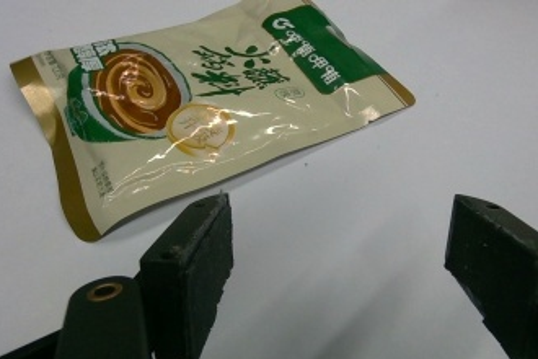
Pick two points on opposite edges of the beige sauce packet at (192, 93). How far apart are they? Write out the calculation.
Actual size ≈ 17.0 cm
Edges: (52, 153), (338, 31)
Apparent size = √((338 − 52)² + (153 − 31)²) = 311 px
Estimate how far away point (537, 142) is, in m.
0.19
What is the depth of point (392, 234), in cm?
15.2
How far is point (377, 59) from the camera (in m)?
0.22
